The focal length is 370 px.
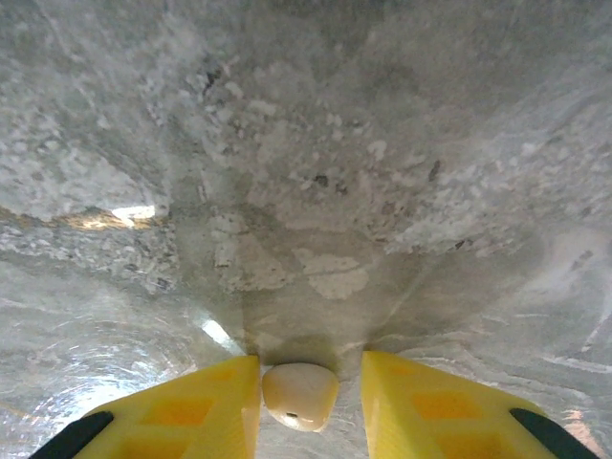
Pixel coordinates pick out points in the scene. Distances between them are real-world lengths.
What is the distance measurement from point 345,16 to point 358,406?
0.10 metres

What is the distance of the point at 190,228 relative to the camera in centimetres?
6.6

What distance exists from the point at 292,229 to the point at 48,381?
0.259ft

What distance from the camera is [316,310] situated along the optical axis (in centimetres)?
8.1

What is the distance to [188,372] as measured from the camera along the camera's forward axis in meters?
0.09

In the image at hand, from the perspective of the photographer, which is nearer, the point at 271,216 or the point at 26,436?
the point at 271,216

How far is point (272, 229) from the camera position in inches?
2.62

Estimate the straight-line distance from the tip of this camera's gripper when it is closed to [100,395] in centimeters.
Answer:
5.7

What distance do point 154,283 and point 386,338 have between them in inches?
2.09

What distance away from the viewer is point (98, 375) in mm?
93

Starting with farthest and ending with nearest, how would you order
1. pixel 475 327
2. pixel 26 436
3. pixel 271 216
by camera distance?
1. pixel 26 436
2. pixel 475 327
3. pixel 271 216

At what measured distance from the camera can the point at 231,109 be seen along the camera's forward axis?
0.05m

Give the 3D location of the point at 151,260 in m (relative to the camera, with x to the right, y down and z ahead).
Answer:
(-0.030, 0.006, 0.070)

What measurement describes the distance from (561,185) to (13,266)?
0.10 meters

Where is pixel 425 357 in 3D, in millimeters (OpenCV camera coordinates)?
(29, 32, 93)

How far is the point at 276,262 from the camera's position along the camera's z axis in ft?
0.23

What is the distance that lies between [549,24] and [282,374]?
0.08 metres

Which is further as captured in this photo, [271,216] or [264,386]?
[264,386]

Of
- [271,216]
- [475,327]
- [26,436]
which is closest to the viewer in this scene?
[271,216]

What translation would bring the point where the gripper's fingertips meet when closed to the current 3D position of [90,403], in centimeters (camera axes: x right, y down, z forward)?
(-6.1, 1.2, 0.8)

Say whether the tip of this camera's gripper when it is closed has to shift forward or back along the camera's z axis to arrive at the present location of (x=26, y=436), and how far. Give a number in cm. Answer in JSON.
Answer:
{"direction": "forward", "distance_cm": 1.8}

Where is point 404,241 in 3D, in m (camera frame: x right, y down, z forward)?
(0.018, 0.002, 0.069)

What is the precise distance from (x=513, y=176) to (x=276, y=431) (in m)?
0.10

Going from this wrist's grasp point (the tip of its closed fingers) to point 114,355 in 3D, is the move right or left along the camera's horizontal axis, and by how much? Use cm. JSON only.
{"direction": "left", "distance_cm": 4.7}

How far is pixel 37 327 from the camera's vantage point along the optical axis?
0.266 ft

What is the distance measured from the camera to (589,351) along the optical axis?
0.307 feet
